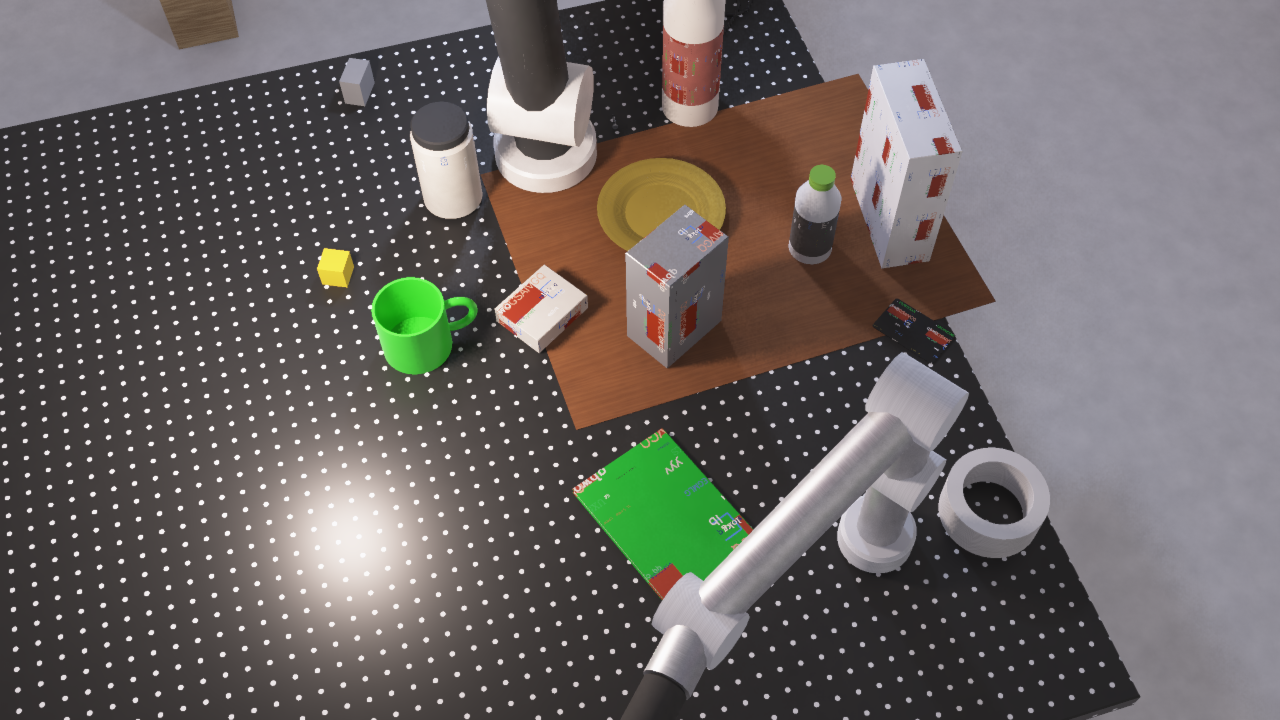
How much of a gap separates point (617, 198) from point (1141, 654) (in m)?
1.22

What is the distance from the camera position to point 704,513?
4.825ft

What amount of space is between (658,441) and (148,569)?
1.879 feet

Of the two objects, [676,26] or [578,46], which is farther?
[578,46]

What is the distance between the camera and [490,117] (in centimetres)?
164.4

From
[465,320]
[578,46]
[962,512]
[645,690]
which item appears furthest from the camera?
[578,46]

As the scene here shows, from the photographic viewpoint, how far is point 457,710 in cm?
136.3

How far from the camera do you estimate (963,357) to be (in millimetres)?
1590

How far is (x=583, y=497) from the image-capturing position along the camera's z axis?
1.48 m

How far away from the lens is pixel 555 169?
1.70 meters

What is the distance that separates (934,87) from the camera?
1543mm

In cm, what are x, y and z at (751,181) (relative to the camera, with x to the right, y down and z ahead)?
(14.4, -23.1, 173.4)

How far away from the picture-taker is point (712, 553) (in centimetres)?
144.5

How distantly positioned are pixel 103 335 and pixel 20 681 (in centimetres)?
42.8

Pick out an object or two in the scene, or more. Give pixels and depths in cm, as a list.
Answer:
- card (914, 330): 160.8 cm

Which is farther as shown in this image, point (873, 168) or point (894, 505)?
point (873, 168)

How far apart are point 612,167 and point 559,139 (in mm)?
117

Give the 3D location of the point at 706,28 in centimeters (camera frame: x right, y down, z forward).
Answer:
(8.1, -40.6, 164.0)
